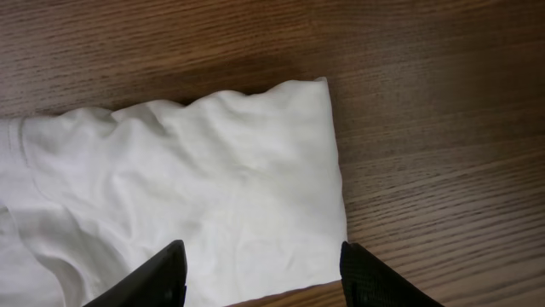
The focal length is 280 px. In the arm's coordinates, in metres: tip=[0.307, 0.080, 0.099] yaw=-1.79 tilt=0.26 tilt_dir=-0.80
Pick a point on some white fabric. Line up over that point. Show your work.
White fabric: pixel (210, 173)
Where the gripper would land: (249, 175)
Error right in the picture ≈ -0.026 m
Error up in the picture ≈ 0.002 m
Picture right, in the arm's axes = (cos(yaw), sin(yaw)) = (cos(-1.79), sin(-1.79)) = (-0.217, -0.976)
Picture up, in the arm's axes = (-sin(yaw), cos(yaw)) = (0.976, -0.217)
Move = error right × picture right + error up × picture up = -0.026 × (-0.217, -0.976) + 0.002 × (0.976, -0.217) = (0.008, 0.025) m
New position = tip + move = (0.307, 0.080) + (0.008, 0.025) = (0.315, 0.105) m
Length of the move = √(0.008² + 0.025²) = 0.026 m
Lined up to begin with (within 0.02 m)? 0.026 ≥ 0.02, so no
